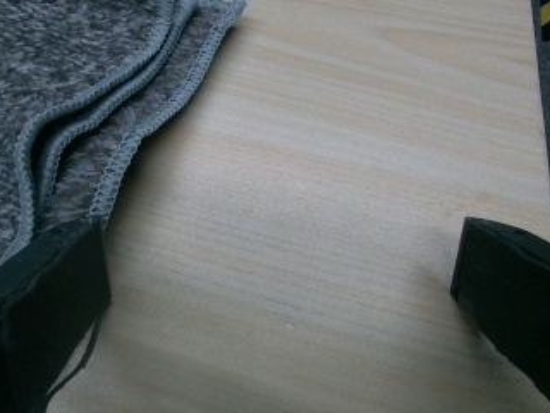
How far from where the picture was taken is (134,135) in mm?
103

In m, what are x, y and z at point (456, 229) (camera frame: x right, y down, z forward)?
(0.051, 0.007, 0.111)

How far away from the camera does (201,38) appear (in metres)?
0.13

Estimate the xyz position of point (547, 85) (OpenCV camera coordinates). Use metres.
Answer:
(0.690, -0.309, 1.004)

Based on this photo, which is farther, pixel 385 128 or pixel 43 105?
pixel 385 128

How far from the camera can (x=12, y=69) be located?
0.11m

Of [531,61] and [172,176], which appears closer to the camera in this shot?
[172,176]

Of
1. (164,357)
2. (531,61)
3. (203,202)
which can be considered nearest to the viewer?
(164,357)

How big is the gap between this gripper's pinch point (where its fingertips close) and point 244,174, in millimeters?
19

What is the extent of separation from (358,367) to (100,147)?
0.09 m

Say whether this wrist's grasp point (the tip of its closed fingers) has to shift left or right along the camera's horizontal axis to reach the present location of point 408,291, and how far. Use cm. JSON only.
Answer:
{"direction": "right", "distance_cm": 3.5}

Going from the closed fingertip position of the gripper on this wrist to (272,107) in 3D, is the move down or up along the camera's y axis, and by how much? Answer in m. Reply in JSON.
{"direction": "up", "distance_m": 0.040}

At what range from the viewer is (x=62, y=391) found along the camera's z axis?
83 millimetres

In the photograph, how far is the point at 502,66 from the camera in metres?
0.14

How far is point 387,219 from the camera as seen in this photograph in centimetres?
11.1

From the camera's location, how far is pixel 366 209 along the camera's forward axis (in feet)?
0.37

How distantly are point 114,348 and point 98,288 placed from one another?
2.3cm

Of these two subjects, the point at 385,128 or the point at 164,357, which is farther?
the point at 385,128

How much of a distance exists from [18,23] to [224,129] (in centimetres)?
7.6

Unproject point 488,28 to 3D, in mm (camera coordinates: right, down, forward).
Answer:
(84, -70, 154)

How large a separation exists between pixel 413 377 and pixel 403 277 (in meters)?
0.03

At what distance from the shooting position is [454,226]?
11.1 centimetres

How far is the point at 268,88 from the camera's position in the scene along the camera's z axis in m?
0.13

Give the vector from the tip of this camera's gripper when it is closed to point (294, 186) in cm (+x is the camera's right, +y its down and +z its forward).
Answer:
(0.6, -1.2, 0.1)

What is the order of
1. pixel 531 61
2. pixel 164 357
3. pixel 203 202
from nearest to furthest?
pixel 164 357 → pixel 203 202 → pixel 531 61

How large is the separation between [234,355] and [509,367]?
66 millimetres
